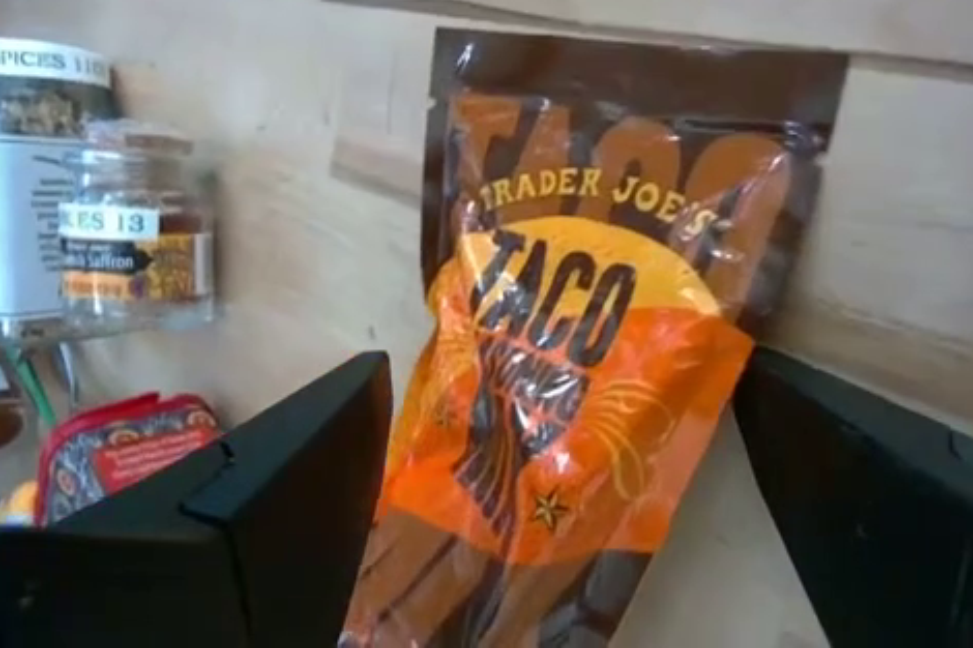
Should a planner that only sees the right half of the picture be able to grasp the spice jar at pixel [135, 216]? No.
Is the gripper's horizontal pixel coordinate larger or smaller than the spice jar at pixel [135, 216]'s, when x is measured from the left edge of the camera image? Larger.
